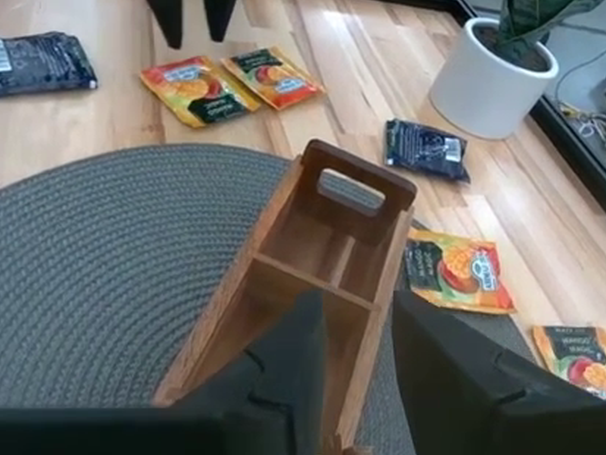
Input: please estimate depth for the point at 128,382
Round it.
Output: 23 centimeters.
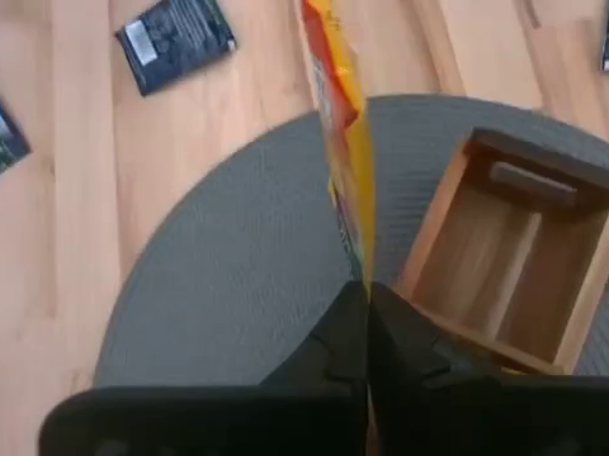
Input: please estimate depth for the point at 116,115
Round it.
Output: 29 centimeters.
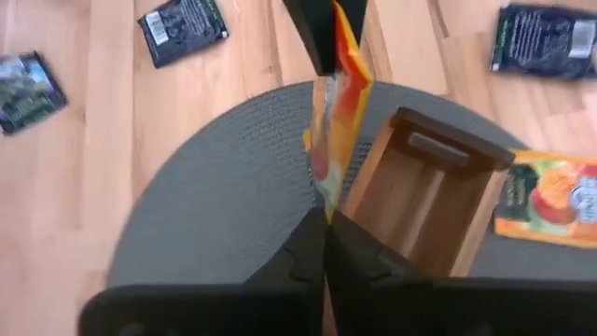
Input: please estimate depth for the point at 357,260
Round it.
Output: 7 centimeters.
